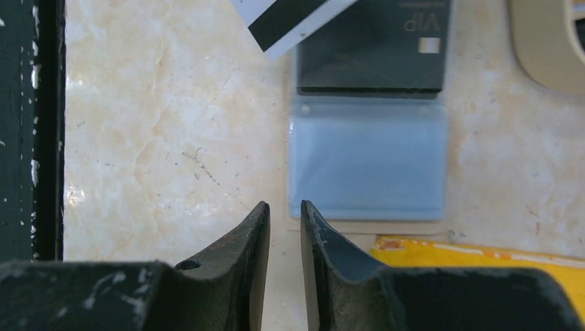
straight-line distance the surface at <214, 272> to the surface at <252, 196> = 13 centimeters
camera distance the surface at <63, 145> minus the surface at <413, 21> = 3 centimeters
the surface at <483, 29> camera distance = 18 centimeters
distance from the surface at <413, 21> to the surface at <483, 29> = 5 centimeters
further back: the surface at <252, 196> or the surface at <214, 272> = The surface at <252, 196>
